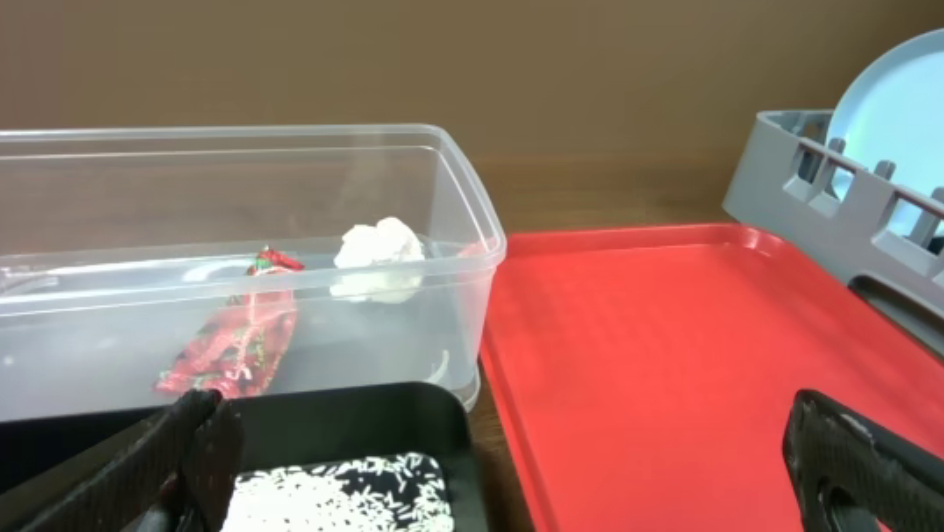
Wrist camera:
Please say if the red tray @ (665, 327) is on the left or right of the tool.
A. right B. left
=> A
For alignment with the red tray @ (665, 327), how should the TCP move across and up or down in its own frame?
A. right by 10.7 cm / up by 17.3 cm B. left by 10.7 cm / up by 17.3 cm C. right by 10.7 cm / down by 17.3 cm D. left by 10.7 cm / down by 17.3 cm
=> C
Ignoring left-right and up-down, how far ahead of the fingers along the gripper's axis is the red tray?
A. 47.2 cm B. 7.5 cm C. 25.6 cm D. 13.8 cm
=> C
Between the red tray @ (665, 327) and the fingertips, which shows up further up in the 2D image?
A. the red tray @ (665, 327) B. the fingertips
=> A
